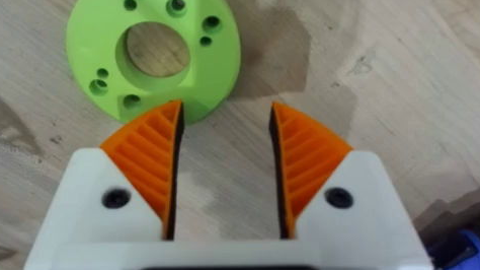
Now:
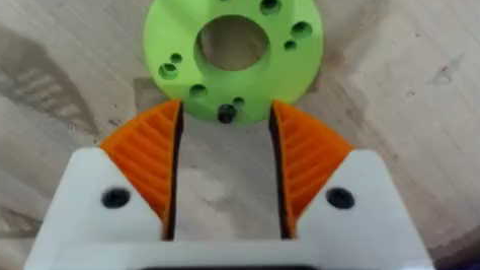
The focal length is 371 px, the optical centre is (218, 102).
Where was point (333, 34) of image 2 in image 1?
[250, 33]
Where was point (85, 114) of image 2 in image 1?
[26, 135]
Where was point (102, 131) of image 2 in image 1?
[46, 150]
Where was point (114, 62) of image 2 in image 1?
[46, 81]
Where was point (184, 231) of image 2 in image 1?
hidden
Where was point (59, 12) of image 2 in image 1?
out of view
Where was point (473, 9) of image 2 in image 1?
out of view
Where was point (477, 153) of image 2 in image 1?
[411, 137]
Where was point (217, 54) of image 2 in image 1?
[141, 64]
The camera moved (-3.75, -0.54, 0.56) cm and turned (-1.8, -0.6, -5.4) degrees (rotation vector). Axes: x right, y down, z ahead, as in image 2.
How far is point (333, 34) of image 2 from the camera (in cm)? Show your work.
Same point in image 1: (250, 33)
Lens distortion: small
With the camera's turn undone = (250, 33) rotated by (1.8, 0.6, 5.4) degrees = (261, 24)
Shift in x = 261 − 333 = -72 px
Pixels from centre = 261 − 218 = 43 px
Depth = (focal length × move right − pixels from centre × move ahead) ÷ shift = (371 × (-3.75) − 43 × 0.56) ÷ (-72) = (-1391.25 − 24.08) ÷ (-72) = -1415.33 ÷ (-72) = 19.7 cm
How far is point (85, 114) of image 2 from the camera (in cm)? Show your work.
Same point in image 1: (26, 135)
Lens distortion: small
With the camera's turn undone = (26, 135) rotated by (1.8, 0.6, 5.4) degrees = (29, 105)
Shift in x = 29 − 85 = -56 px
Pixels from centre = 29 − 218 = -189 px
Depth = (focal length × move right − pixels from centre × move ahead) ÷ shift = (371 × (-3.75) − (-189) × 0.56) ÷ (-56) = (-1391.25 − (-105.84)) ÷ (-56) = -1285.41 ÷ (-56) = 23.0 cm
